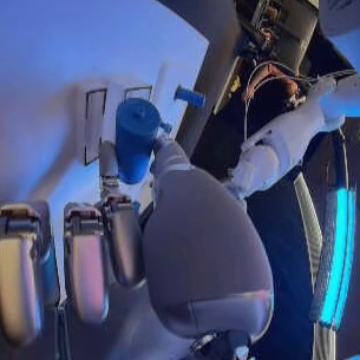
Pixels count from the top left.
How far into the scene is the spot at pixel (260, 135), counting from the camera (centimetres)? 39.9 cm
Find the distance between the spot at pixel (44, 90) and the camera. Answer in centimetres. 6.7 cm
How far does the spot at pixel (95, 77) lie from the point of view of this shot (centimetres)? 10.0 cm
